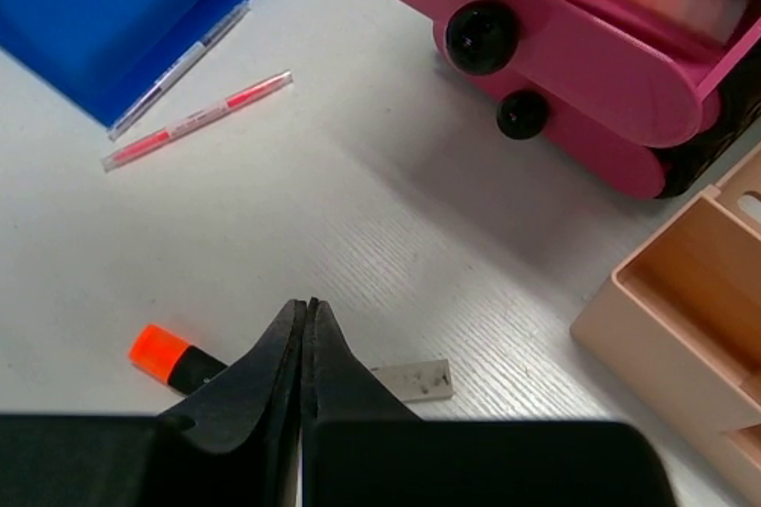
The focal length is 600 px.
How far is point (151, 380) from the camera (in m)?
0.368
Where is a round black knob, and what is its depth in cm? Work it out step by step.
Position in the image: (482, 28)
Edges: (482, 2), (482, 75)
Size in pixels = 75 - 2 = 73 px
Physical size ~ 2.9 cm
Distance = focal length * physical size / size in pixels = 600 * 2.9 / 73 = 23.8 cm
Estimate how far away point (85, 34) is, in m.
0.477
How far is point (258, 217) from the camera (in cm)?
40.3
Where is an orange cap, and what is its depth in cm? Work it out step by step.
Position in the image: (158, 349)
Edges: (146, 371), (169, 333)
Size in pixels = sqrt((169 - 146)**2 + (371 - 333)**2) = 44 px
Physical size ~ 2.6 cm
Distance = focal length * physical size / size in pixels = 600 * 2.6 / 44 = 35.5 cm
